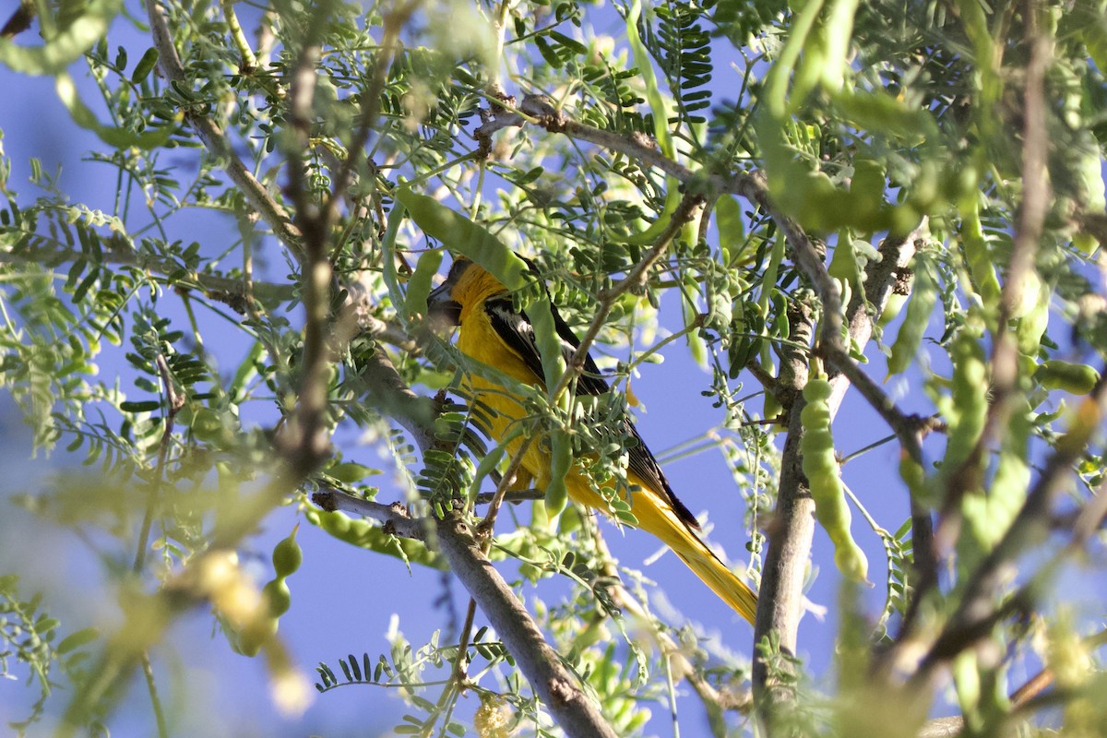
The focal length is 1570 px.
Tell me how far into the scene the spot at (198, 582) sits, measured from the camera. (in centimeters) 31.6
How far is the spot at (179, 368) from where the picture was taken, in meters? 0.472
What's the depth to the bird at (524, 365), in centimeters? 66.2
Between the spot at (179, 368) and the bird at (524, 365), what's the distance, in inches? 8.5
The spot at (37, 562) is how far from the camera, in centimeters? 33.3
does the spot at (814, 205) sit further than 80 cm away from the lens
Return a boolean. False
